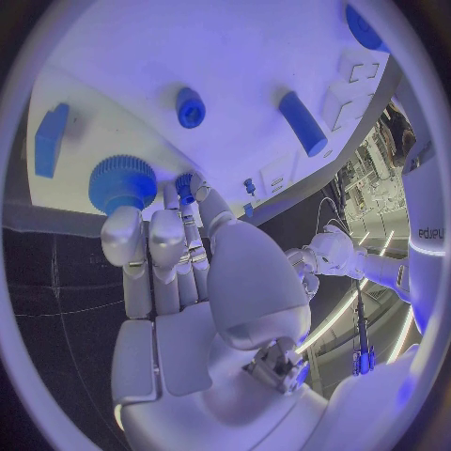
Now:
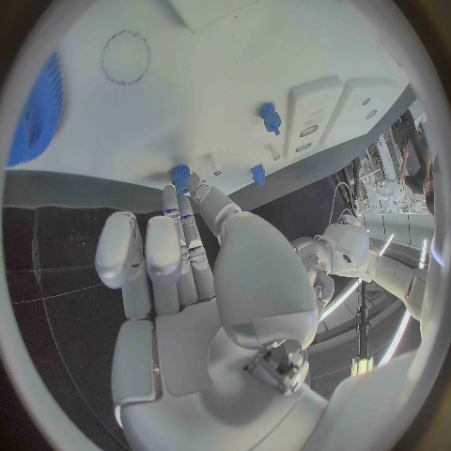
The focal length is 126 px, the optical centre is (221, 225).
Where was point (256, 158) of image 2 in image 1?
[246, 200]
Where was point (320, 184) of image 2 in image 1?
[310, 200]
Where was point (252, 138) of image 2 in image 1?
[241, 193]
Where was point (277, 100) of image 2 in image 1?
[252, 175]
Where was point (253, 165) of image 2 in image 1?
[244, 204]
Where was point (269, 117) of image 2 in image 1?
[248, 187]
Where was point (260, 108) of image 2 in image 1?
[243, 181]
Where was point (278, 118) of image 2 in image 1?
[253, 186]
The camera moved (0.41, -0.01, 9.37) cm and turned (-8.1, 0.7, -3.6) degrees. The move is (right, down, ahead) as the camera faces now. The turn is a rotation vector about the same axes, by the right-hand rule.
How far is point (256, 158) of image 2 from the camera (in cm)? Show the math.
In image 1: (246, 200)
Lens distortion: too large to triangulate
Depth ≈ 16.4 cm
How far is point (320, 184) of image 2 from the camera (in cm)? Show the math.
In image 1: (310, 200)
Lens distortion: too large to triangulate
Depth ≈ 54.7 cm
